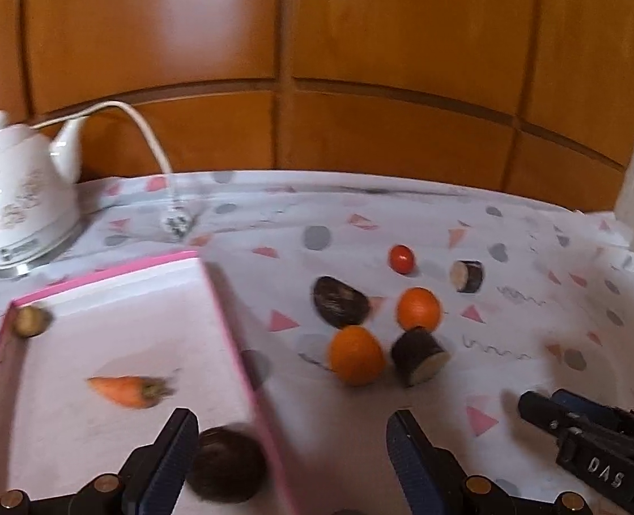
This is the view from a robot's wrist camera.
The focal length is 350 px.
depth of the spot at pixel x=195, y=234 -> Approx. 36.9 cm
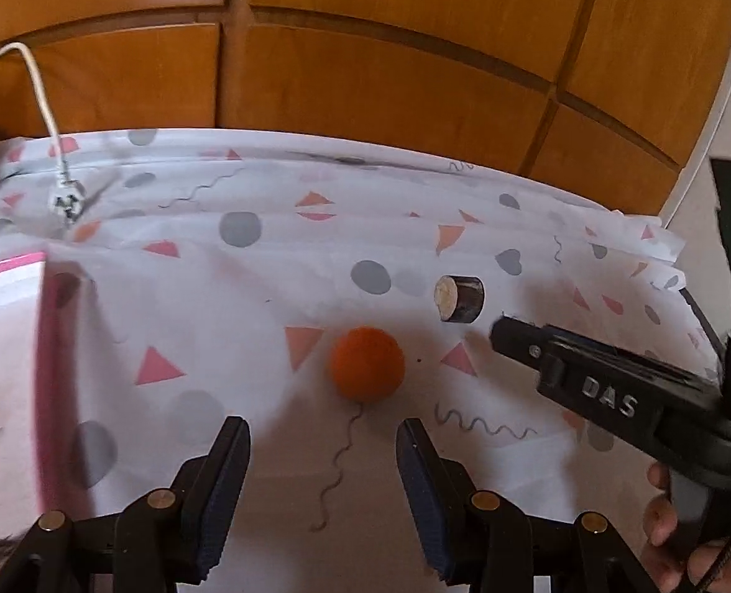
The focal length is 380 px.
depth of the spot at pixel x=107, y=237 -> Approx. 22.7 cm
